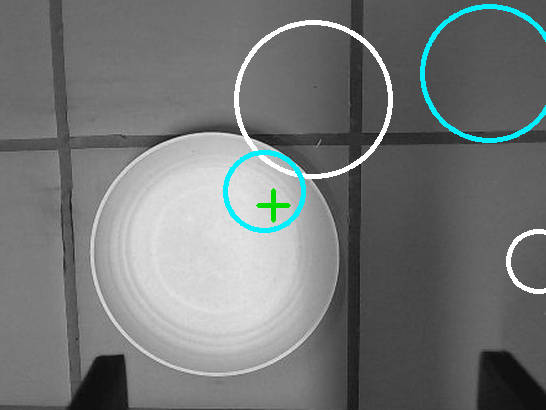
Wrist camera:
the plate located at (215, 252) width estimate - 201 mm
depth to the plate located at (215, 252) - 483 mm
